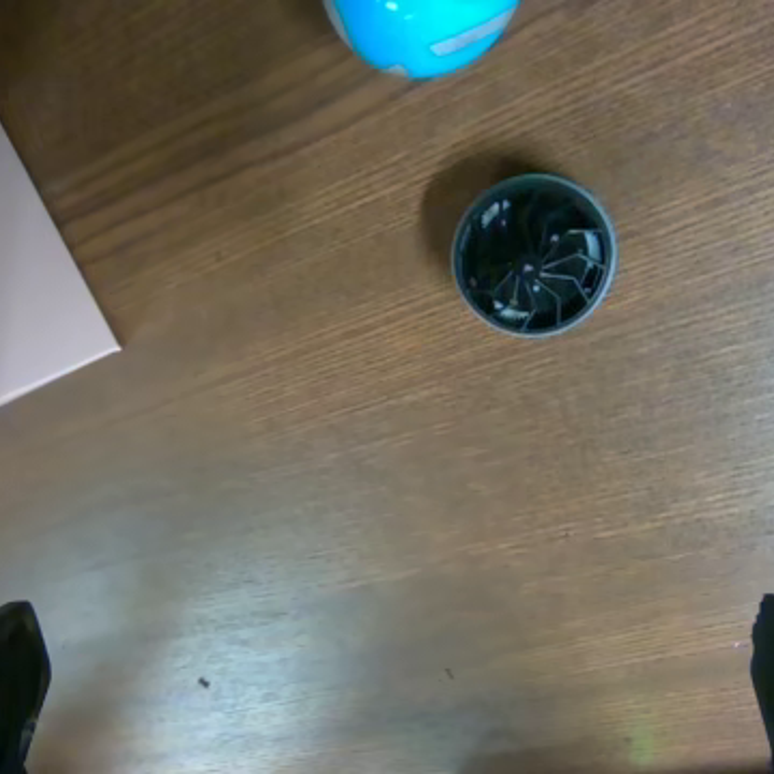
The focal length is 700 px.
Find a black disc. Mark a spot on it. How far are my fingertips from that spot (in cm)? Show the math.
Where the fingertips would meet: at (379, 640), depth ≈ 9.5 cm
Black disc: at (536, 256), depth ≈ 22.6 cm
Forward = object depth - fingertip depth = 22.6 - 9.5 = 13.1 cm
Right of the fingertips ≈ 5.1 cm
Down from the fingertips ≈ -7.6 cm
Straight-line distance = √(forward² + right² + down²) = √(13.1² + 5.1² + (-7.6)²) = 16.0 cm
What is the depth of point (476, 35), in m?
0.20
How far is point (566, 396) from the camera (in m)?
0.27
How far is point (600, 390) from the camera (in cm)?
26.0
